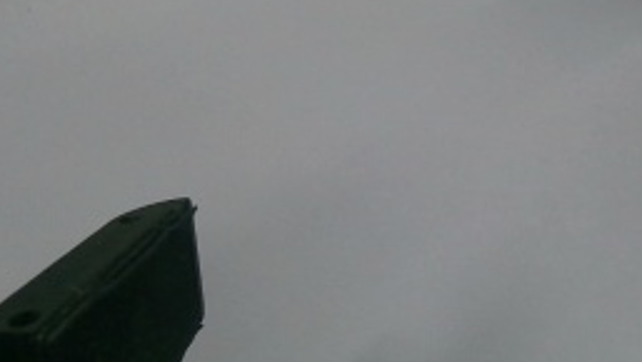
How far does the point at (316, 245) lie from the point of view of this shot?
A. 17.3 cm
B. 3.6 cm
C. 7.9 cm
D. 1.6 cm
A. 17.3 cm
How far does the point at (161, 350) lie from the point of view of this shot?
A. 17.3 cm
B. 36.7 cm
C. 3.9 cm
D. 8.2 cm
D. 8.2 cm
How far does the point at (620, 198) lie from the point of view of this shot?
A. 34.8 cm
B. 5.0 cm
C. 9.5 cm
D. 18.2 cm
D. 18.2 cm
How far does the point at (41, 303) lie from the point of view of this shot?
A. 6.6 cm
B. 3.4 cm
A. 6.6 cm
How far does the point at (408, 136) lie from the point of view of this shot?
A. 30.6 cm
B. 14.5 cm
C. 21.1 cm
C. 21.1 cm
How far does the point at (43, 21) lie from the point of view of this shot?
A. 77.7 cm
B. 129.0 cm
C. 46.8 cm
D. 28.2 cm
D. 28.2 cm
